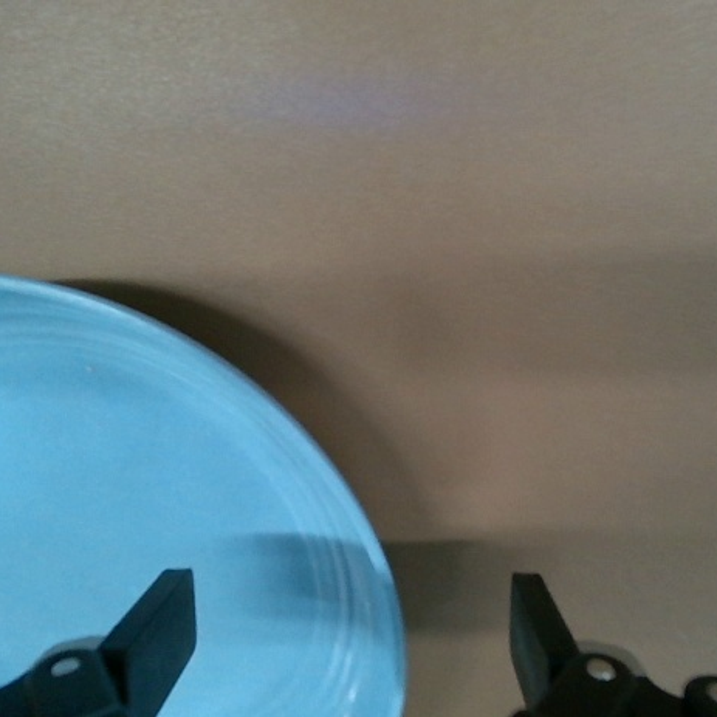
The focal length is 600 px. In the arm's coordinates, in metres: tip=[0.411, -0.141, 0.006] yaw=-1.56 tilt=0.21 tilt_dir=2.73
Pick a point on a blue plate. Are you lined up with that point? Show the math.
Blue plate: at (85, 452)
Where the gripper would land: (357, 592)
Error right in the picture ≈ -0.076 m
Error up in the picture ≈ 0.037 m
Picture right, in the arm's axes = (cos(yaw), sin(yaw)) = (cos(-1.56), sin(-1.56)) = (0.011, -1.000)
Picture up, in the arm's axes = (-sin(yaw), cos(yaw)) = (1.000, 0.011)
Move = error right · picture right + error up · picture up = -0.076 · (0.011, -1.000) + 0.037 · (1.000, 0.011) = (0.036, 0.076) m
Goal = tip + move = (0.411, -0.141) + (0.036, 0.076) = (0.447, -0.065) m
Length of the move = √(0.036² + 0.076²) = 0.084 m
Lined up (within 0.02 m)? 0.084 ≥ 0.02, so no
